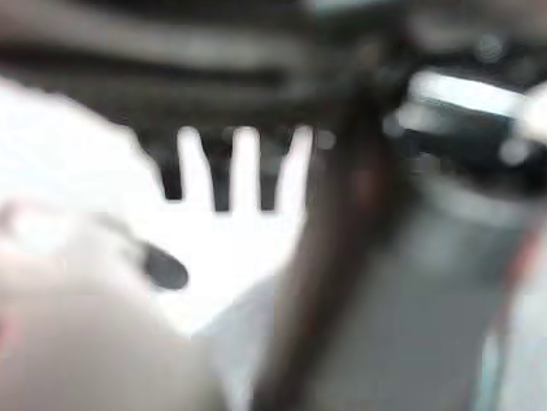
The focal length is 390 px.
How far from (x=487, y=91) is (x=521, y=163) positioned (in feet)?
0.04

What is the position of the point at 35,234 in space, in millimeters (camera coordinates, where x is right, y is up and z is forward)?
(-68, -8, 109)

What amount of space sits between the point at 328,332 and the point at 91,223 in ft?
0.33

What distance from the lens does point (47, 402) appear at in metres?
0.06

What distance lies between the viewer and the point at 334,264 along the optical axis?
0.203 feet

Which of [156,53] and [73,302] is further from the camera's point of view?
[73,302]

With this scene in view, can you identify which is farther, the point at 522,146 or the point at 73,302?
the point at 73,302

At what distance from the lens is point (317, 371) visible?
0.07 metres

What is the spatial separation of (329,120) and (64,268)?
0.07 metres

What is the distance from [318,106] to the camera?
6.3cm

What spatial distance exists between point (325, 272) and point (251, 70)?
32mm

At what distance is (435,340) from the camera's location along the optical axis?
6.1 centimetres

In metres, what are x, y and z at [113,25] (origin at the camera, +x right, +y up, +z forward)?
(-0.019, 0.021, 0.048)

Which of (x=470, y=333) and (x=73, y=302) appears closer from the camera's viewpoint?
(x=470, y=333)

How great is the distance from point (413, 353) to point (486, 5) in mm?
49

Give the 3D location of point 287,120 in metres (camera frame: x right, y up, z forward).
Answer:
(0.002, 0.014, 0.070)

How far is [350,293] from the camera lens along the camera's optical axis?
0.200 feet

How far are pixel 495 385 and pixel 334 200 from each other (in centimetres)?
5.2

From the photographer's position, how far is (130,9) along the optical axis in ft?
0.15

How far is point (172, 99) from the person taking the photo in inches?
2.45

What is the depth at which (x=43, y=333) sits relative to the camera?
0.07 m
